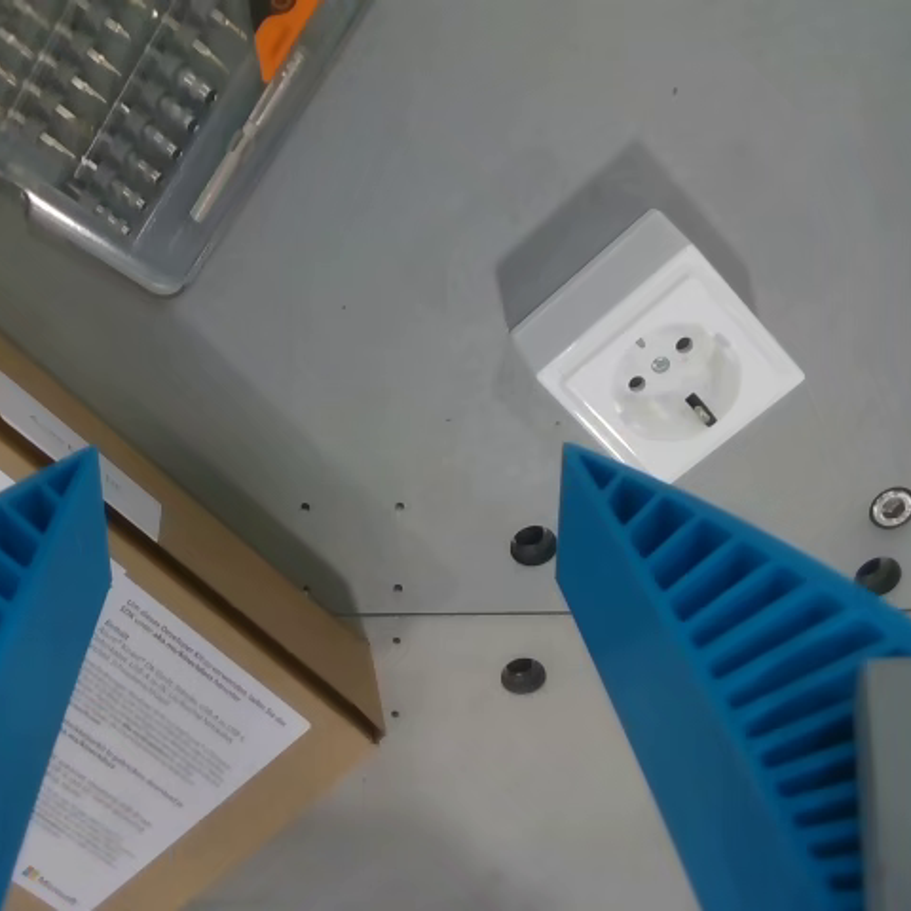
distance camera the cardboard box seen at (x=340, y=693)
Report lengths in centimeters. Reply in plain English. In this image, the depth of the cardboard box seen at (x=340, y=693) is roughly 40.7 cm.
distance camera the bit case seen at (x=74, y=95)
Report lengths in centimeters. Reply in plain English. In this image, the depth of the bit case seen at (x=74, y=95) is roughly 35.6 cm.
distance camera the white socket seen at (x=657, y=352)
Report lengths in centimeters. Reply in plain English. In this image, the depth of the white socket seen at (x=657, y=352) is roughly 37.1 cm.
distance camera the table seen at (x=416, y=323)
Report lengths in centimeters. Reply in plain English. In this image, the depth of the table seen at (x=416, y=323) is roughly 40.6 cm.
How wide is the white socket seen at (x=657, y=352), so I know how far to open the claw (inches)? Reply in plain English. Measured across, the white socket seen at (x=657, y=352) comes to 2.4 in.
